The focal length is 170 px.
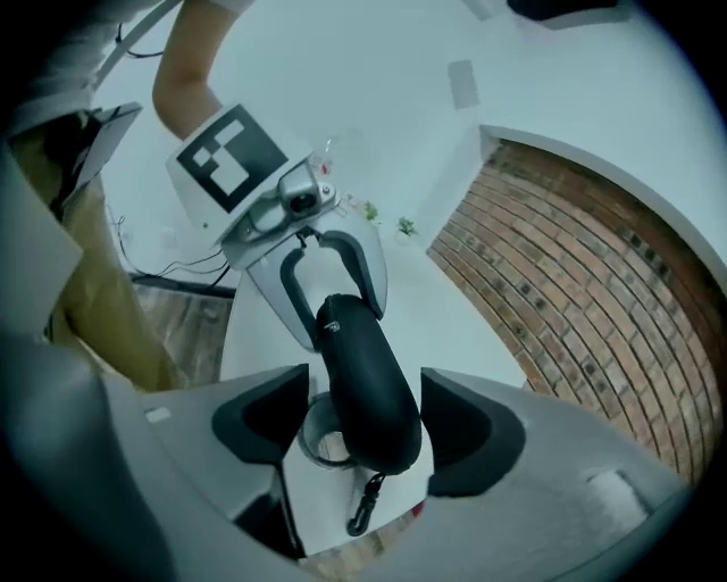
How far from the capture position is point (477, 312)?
1.573ft

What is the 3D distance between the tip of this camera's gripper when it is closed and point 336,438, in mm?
76

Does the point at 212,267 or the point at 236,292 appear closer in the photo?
the point at 236,292

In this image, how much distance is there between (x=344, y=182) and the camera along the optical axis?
0.667m

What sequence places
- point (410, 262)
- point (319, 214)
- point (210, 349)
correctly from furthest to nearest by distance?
point (210, 349) → point (410, 262) → point (319, 214)

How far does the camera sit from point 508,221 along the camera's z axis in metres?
0.568

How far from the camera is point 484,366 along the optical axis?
28.4 centimetres

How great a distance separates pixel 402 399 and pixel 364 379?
0.109 feet

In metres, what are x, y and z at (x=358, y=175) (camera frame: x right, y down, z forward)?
(-0.024, -0.462, 0.658)

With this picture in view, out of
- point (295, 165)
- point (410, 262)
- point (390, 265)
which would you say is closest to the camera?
point (295, 165)

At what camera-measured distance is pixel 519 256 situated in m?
0.526

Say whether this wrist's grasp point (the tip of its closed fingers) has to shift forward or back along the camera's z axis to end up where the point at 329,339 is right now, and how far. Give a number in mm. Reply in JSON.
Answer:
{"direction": "forward", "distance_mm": 22}

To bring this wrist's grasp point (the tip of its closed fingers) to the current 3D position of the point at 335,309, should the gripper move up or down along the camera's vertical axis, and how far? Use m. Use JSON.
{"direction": "up", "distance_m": 0.031}

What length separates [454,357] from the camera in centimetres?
26.9

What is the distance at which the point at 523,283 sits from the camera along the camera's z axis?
508mm

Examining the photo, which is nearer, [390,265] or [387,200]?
[390,265]

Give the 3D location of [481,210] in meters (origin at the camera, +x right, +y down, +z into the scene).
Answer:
(0.545, -0.343, 0.674)

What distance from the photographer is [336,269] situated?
0.995 feet

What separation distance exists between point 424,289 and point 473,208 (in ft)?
1.995

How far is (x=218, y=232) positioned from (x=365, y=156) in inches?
28.88

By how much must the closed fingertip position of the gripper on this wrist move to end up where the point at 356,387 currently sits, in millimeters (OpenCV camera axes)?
(2, 9, -12)

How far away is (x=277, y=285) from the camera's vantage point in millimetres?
127

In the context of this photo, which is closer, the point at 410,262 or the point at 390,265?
the point at 390,265

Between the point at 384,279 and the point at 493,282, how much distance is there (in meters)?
0.686

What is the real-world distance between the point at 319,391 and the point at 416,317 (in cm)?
21.8

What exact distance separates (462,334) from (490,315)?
0.395 meters

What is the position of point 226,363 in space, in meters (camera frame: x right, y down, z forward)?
(-0.118, 0.068, 0.117)
